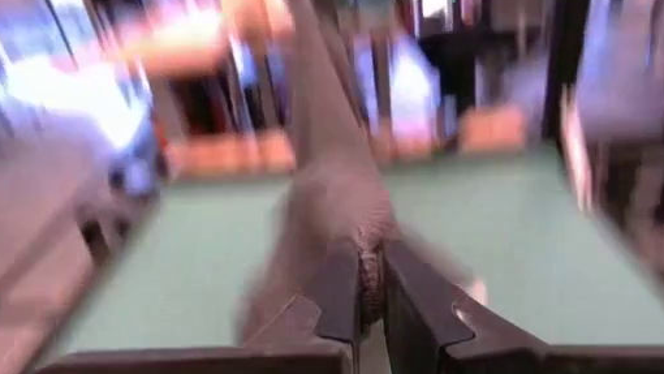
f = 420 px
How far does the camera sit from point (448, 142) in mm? 793mm
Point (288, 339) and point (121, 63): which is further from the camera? point (121, 63)
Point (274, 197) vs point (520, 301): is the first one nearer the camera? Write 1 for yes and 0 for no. 0
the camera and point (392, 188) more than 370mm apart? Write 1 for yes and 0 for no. 1
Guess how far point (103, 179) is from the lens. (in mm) 2831mm
